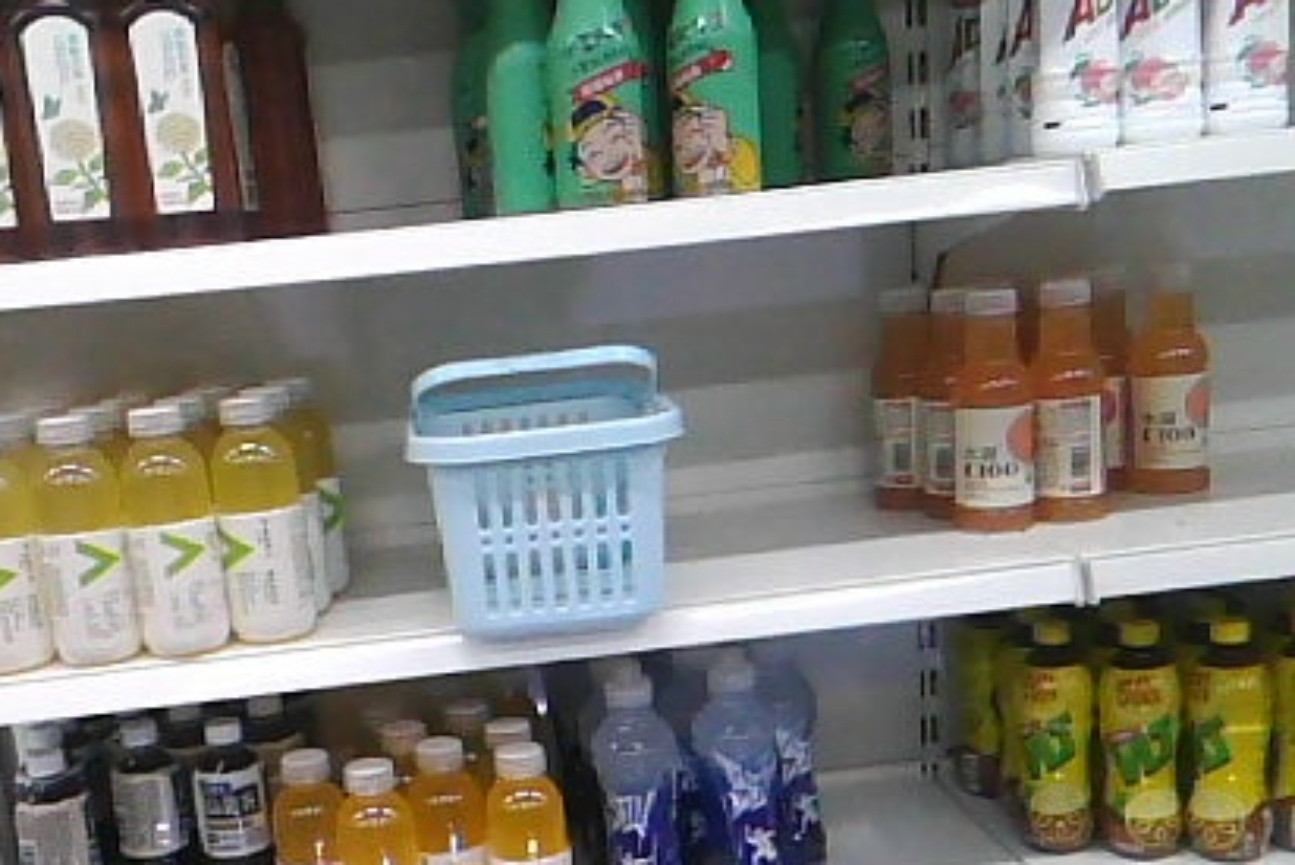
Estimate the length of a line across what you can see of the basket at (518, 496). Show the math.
Physical size: about 16.2 cm
Endpoints: (434, 506), (665, 480)
Size in the image = sqrt((665 - 434)^2 + (506 - 480)^2) = 232 px
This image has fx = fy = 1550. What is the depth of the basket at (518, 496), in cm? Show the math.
Distance from the camera = focal length * physical size / size in the image = 1550 * 16.2 / 232 = 108.2 cm
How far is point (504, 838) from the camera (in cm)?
120.7
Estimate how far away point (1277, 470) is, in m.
1.399
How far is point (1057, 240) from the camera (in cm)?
146.2
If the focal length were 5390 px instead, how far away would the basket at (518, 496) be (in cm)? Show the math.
Distance from the camera = focal length * physical size / size in the image = 5390 * 16.2 / 232 = 376.4 cm
